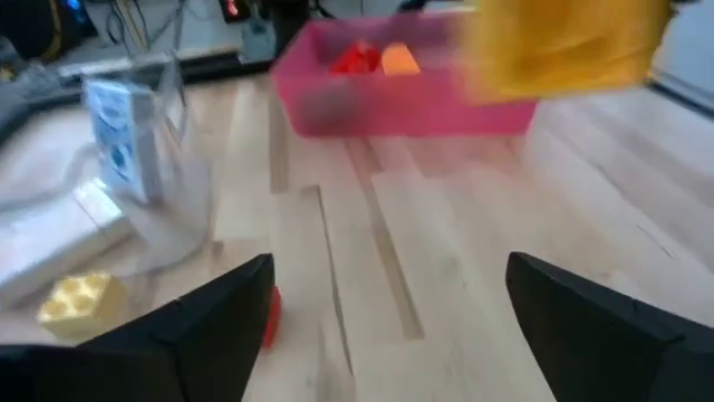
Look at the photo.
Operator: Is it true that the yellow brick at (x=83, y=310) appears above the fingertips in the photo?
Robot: no
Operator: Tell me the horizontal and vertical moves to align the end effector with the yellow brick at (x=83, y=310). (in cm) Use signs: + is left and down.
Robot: [17.6, 7.8]
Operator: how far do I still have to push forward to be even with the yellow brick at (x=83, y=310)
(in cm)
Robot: 8.2
